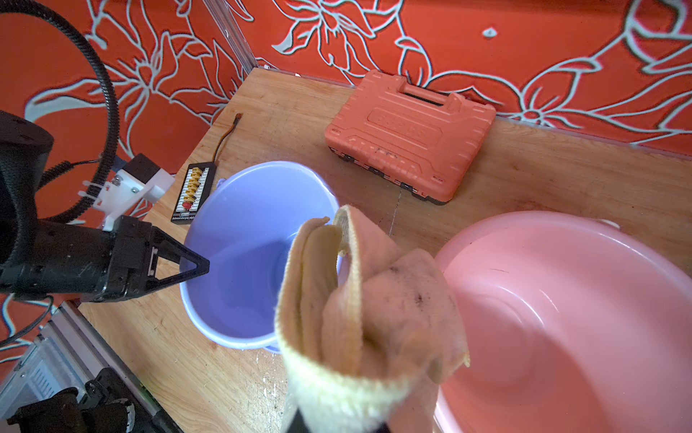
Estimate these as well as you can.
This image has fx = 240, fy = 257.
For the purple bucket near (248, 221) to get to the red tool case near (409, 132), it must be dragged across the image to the right.
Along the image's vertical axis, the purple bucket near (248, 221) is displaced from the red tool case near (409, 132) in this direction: down.
